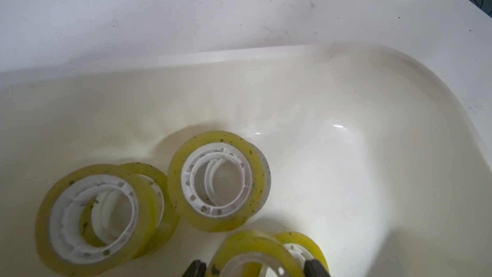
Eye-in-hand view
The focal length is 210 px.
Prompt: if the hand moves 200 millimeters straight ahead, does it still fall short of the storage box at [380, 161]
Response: nope

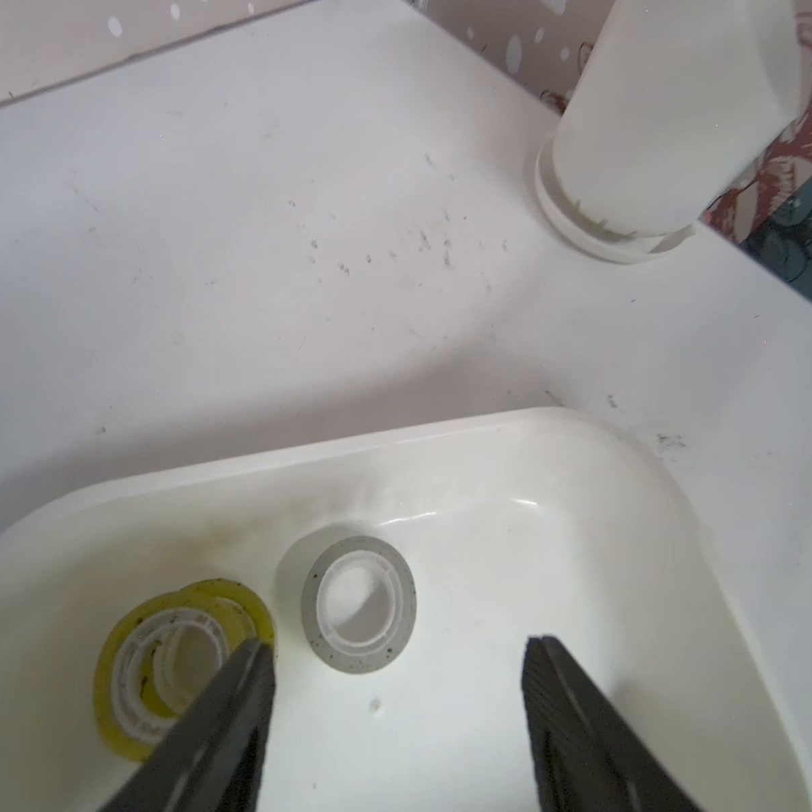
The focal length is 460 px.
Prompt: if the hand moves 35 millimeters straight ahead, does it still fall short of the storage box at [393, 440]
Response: yep

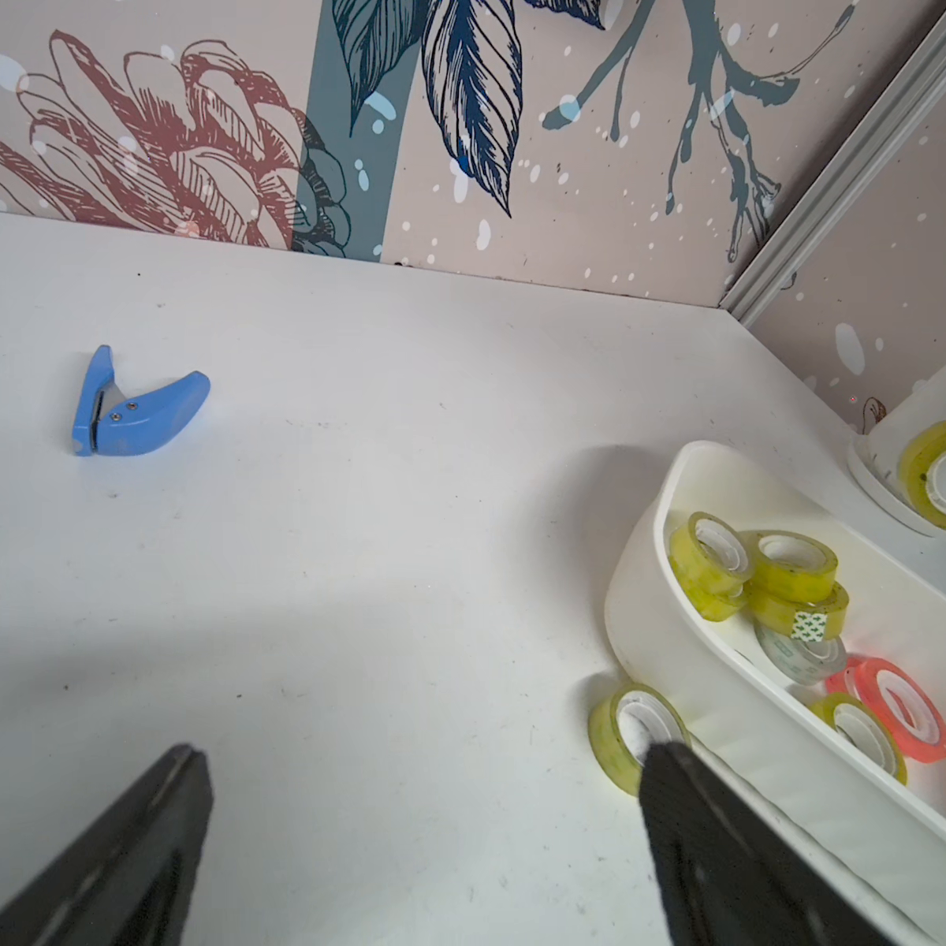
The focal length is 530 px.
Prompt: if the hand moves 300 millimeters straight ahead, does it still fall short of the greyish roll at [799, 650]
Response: nope

